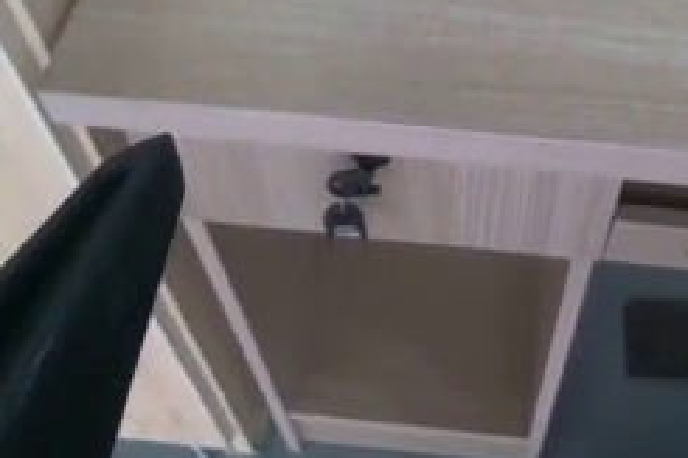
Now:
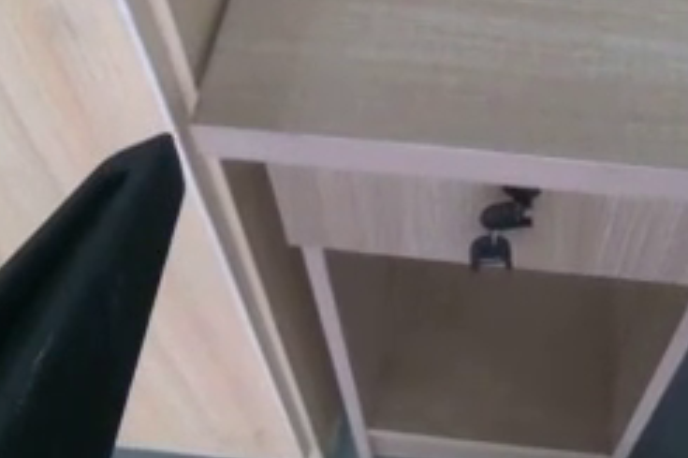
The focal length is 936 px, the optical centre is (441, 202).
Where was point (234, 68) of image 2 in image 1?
[87, 37]
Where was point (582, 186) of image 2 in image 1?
[426, 153]
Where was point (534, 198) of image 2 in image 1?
[382, 165]
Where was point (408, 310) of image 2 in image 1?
[334, 295]
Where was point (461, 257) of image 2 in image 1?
[318, 226]
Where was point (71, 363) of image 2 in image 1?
on the gripper
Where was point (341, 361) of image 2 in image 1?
[245, 339]
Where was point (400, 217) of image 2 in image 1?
[261, 186]
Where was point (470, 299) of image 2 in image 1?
[395, 285]
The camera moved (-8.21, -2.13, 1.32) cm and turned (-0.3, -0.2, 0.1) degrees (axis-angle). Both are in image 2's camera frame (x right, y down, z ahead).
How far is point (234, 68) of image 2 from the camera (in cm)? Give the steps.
Match in image 1: (87, 37)
Lens distortion: small
Corrected for the turn = (87, 37) rotated by (0.3, 0.2, -0.1) degrees = (90, 33)
Shift in x = 90 - 234 = -144 px
Pixels from centre = 90 - 441 = -351 px
Depth = (focal length · move right - pixels from centre · move ahead) / shift = (936 · (-8.21) - (-351) · 1.32) / (-144) = (-7684.56 - (-463.32)) / (-144) = -7221.24 / (-144) = 50.1 cm
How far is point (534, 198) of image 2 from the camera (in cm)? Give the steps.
Match in image 1: (382, 165)
Lens distortion: small
Corrected for the turn = (382, 165) rotated by (0.3, 0.2, -0.1) degrees = (385, 160)
Shift in x = 385 - 534 = -149 px
Pixels from centre = 385 - 441 = -56 px
Depth = (focal length · move right - pixels from centre · move ahead) / shift = (936 · (-8.21) - (-56) · 1.32) / (-149) = (-7684.56 - (-73.92)) / (-149) = -7610.64 / (-149) = 51.1 cm
